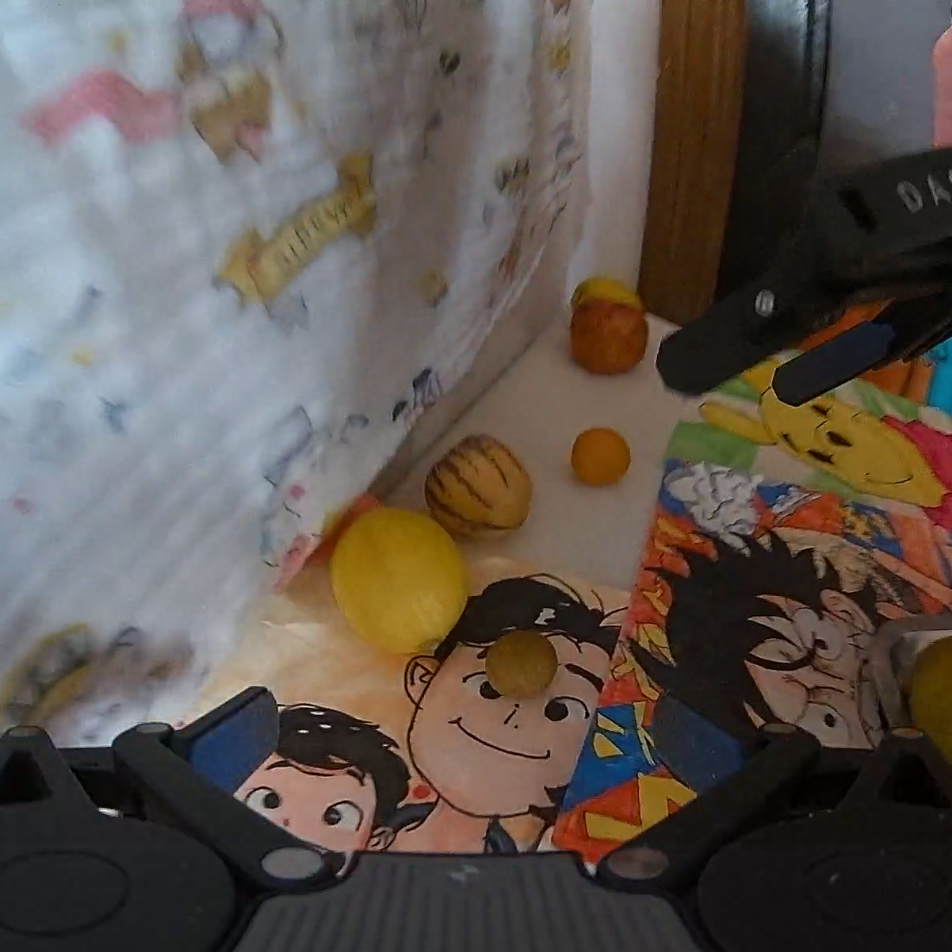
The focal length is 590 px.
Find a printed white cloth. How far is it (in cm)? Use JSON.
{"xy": [158, 269], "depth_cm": 10.7}
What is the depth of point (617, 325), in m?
0.41
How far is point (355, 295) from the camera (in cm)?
17.8
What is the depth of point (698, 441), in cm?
37.6
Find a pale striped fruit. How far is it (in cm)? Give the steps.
Position in the image: (476, 488)
Opposite edges: (446, 453), (510, 528)
Size in the image = sqrt((510 - 446)^2 + (528 - 453)^2) = 99 px
Actual size: about 4.7 cm
Distance from the camera = focal length * actual size / size in the image = 590 * 4.7 / 99 = 28.0 cm
